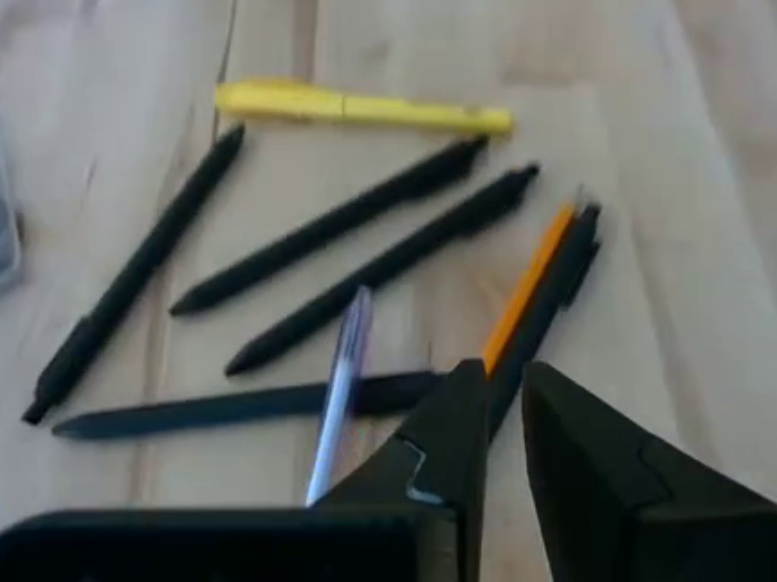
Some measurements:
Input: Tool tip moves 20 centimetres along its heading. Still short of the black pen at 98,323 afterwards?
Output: No.
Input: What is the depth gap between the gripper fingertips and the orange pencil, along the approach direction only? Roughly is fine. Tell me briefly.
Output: About 14 centimetres.
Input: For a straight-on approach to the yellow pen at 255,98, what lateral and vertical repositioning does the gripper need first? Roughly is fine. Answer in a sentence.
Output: Correction is 11 centimetres left and 4 centimetres up.
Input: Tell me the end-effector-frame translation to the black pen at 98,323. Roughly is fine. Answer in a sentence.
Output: It's 16 centimetres left, 4 centimetres down and 13 centimetres forward.
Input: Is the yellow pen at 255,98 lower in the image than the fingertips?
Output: No.
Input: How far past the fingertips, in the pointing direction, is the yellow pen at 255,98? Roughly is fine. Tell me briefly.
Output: Approximately 23 centimetres.
